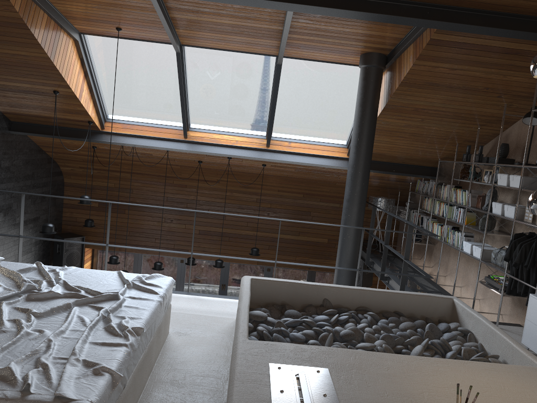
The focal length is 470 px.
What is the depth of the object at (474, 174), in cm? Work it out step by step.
Opposite edges: (475, 165), (475, 181)
Actual size ≈ 20.7 cm
Apparent size = 181 − 165 = 16 px
Depth = focal length × actual size / apparent size = 470 × 20.7 / 16 = 608.1 cm
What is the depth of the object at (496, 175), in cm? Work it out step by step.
Opposite edges: (497, 166), (495, 183)
Actual size ≈ 20.7 cm
Apparent size = √((497 − 495)² + (183 − 166)²) = 17 px
Depth = focal length × actual size / apparent size = 470 × 20.7 / 17 = 572.3 cm
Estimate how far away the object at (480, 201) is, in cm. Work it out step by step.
Opposite edges: (483, 193), (481, 209)
Actual size ≈ 20.1 cm
Apparent size = √((483 − 481)² + (209 − 193)²) = 16 px
Depth = focal length × actual size / apparent size = 470 × 20.1 / 16 = 590.4 cm
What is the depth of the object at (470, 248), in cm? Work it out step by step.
Opposite edges: (463, 242), (491, 246)
Actual size ≈ 36.9 cm
Apparent size = √((491 − 463)² + (246 − 242)²) = 28 px
Depth = focal length × actual size / apparent size = 470 × 36.9 / 28 = 619.4 cm
